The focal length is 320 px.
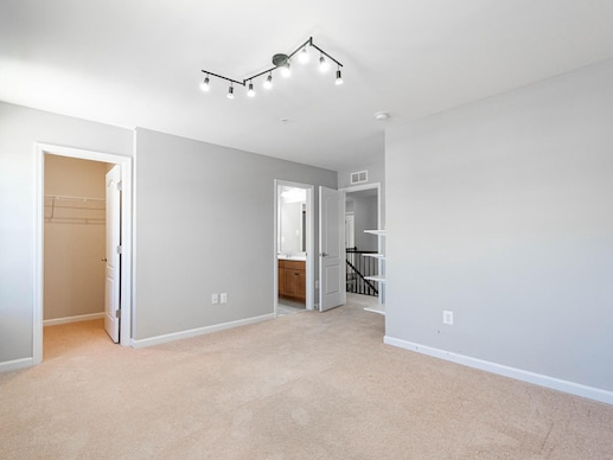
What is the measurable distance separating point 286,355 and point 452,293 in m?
1.75

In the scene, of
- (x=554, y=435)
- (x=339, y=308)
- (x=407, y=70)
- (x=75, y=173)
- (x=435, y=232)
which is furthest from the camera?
(x=339, y=308)

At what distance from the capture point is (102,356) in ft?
10.1

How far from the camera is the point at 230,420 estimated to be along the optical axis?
6.65 ft

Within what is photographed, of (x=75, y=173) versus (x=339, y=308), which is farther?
(x=339, y=308)

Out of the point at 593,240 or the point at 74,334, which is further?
the point at 74,334

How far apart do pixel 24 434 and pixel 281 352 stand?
2079 millimetres

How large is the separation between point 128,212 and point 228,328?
1.91 meters

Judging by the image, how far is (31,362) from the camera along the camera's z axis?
2792mm

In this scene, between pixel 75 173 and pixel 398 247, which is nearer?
pixel 398 247

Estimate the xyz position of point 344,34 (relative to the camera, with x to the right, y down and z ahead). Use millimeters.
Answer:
(225, -1191, 1993)

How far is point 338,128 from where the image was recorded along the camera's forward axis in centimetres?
366

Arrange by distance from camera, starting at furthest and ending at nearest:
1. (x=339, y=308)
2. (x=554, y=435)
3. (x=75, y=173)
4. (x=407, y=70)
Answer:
(x=339, y=308)
(x=75, y=173)
(x=407, y=70)
(x=554, y=435)

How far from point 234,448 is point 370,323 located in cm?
307

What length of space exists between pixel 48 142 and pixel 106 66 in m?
1.29

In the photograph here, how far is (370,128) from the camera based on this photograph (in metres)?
3.69

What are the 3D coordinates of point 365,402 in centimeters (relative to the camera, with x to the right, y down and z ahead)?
(42, 125, 231)

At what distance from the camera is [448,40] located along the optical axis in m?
2.10

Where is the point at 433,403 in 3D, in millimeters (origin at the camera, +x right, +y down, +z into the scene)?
(904, 1251, 2322)

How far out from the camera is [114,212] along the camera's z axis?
3.59 m

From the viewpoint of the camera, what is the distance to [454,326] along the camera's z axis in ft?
10.3

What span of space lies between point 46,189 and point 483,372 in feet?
18.2

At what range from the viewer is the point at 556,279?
8.61 feet
